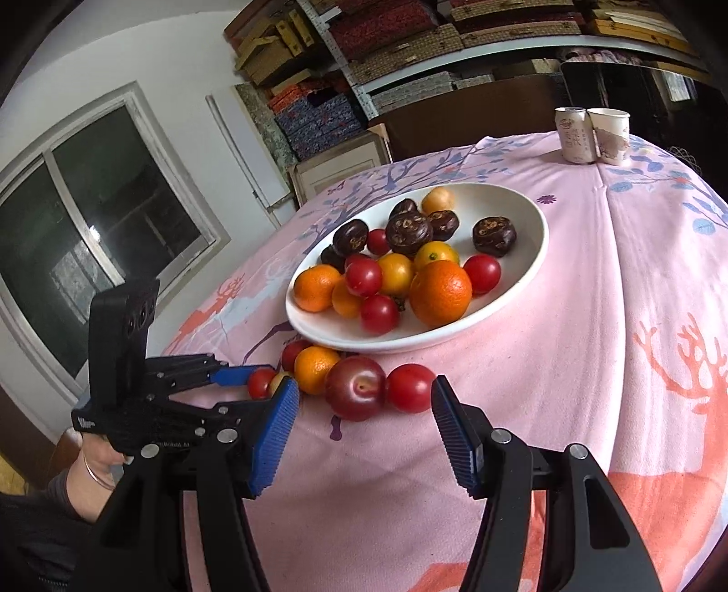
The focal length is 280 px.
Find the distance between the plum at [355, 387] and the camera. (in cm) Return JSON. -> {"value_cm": 15.6}
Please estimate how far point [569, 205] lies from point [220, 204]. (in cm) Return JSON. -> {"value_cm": 148.8}
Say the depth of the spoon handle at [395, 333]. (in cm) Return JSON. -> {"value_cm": null}
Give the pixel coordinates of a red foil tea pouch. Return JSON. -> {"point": null}
